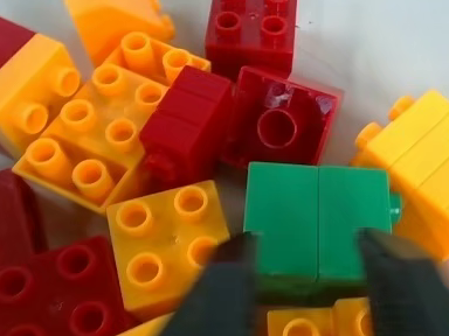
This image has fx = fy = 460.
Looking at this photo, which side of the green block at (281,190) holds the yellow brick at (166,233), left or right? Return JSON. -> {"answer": "left"}
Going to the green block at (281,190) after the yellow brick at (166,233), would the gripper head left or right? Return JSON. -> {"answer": "right"}
